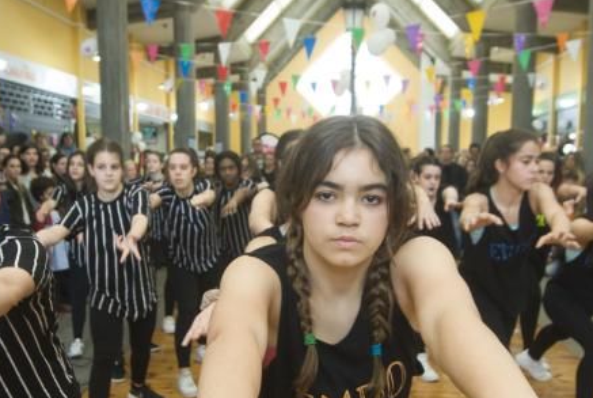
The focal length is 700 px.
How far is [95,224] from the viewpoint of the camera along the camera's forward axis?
152 inches

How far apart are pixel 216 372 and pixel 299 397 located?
13.0 inches

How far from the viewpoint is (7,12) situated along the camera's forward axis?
44.3 ft

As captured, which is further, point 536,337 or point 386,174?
point 536,337

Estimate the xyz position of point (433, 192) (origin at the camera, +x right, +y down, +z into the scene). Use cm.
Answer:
(107, -4, 552)

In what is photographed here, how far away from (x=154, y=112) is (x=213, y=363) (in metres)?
21.5

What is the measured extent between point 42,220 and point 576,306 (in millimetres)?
4611

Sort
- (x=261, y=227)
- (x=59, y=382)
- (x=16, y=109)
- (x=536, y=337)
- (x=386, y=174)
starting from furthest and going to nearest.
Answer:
(x=16, y=109) > (x=536, y=337) > (x=261, y=227) > (x=59, y=382) > (x=386, y=174)

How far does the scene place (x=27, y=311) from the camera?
2.17 metres

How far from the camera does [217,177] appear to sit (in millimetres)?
7364

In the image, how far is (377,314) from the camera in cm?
146

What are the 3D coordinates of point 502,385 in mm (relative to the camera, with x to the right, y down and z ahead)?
(342, 310, 1139)

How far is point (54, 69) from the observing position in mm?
15376

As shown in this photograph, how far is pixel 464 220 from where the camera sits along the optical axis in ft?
10.6

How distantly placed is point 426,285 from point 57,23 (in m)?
15.7

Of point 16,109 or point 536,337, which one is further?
point 16,109

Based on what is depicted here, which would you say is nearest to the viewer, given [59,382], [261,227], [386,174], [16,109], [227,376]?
[227,376]

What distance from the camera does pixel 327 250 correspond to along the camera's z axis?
1411mm

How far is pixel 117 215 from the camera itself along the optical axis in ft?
12.9

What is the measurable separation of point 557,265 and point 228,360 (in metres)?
3.28

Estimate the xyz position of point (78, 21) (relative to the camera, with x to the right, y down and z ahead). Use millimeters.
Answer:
(-4985, -3977, 16593)

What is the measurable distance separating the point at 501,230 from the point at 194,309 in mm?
2485

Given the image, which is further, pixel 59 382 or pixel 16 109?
pixel 16 109
